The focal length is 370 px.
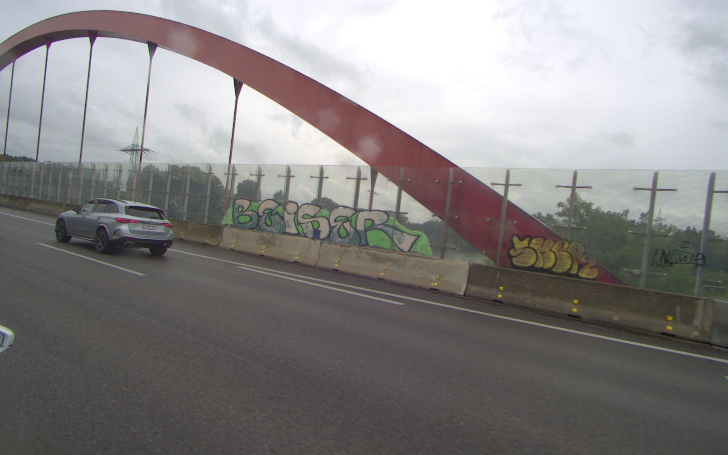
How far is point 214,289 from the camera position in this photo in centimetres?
797

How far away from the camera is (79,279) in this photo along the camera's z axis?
710 cm

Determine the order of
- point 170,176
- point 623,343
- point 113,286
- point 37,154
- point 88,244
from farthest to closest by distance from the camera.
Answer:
point 37,154
point 170,176
point 88,244
point 623,343
point 113,286

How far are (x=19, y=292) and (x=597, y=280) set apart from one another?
13.3m

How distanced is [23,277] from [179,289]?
2.55 m

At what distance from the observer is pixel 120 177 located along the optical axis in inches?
1022

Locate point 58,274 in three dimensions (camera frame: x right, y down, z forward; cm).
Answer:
(-601, 69, 732)

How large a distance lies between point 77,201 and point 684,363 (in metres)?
36.2

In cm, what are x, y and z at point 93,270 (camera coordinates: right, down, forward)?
(-602, 71, 828)

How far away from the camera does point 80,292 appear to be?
6170 millimetres

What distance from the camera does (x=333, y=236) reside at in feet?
52.3

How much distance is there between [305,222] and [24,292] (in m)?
11.5

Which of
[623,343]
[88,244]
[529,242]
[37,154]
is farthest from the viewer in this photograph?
[37,154]

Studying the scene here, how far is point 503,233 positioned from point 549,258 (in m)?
1.56

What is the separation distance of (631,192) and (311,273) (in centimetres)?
1008

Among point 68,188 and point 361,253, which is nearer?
point 361,253

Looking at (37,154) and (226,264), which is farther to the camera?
(37,154)

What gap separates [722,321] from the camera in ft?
28.4

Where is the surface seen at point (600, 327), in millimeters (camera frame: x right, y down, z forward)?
(6031, 2209, 9592)

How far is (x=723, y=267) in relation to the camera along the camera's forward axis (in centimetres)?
947

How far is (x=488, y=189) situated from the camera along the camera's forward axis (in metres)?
13.3

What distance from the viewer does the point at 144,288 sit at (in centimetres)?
710

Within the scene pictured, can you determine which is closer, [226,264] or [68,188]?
[226,264]
